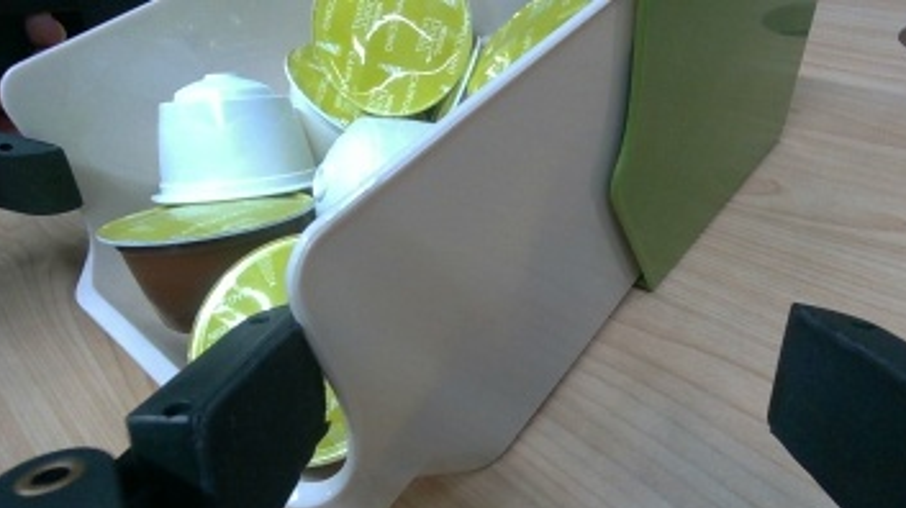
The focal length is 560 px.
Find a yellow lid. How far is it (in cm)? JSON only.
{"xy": [396, 50], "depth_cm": 17.7}
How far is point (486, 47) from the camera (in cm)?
17.3
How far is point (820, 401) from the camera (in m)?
0.082
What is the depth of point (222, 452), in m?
0.066
